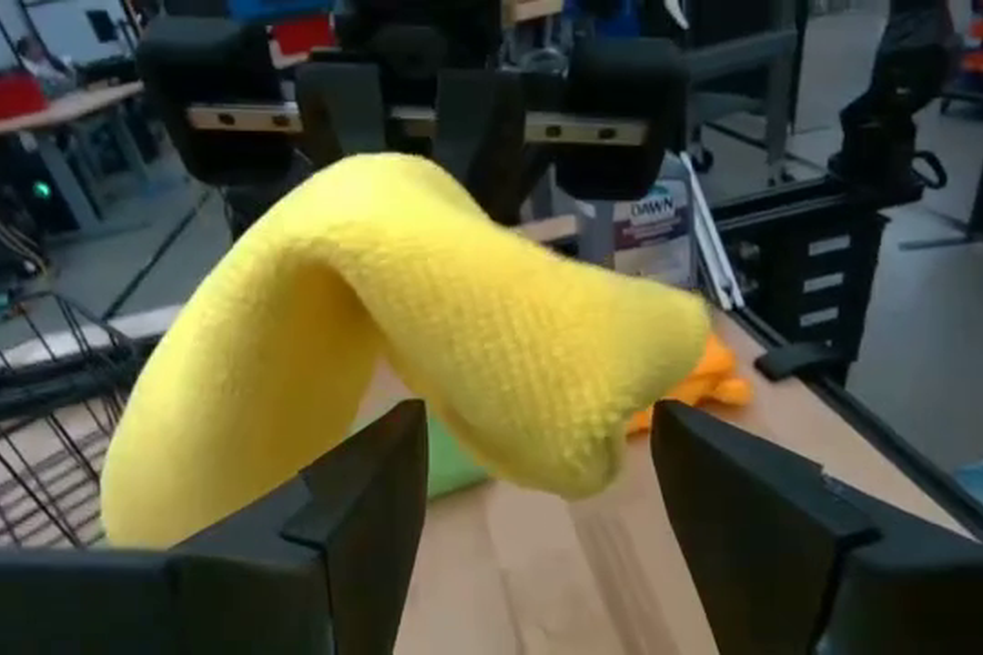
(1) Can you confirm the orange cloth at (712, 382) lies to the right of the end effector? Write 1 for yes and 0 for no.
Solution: 1
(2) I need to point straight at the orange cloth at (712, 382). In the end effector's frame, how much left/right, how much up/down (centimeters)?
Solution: right by 14.0 cm, then down by 11.4 cm
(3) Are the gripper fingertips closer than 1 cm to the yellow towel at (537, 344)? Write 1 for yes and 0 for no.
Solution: 0
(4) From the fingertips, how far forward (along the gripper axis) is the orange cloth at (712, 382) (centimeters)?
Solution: 27.3 cm
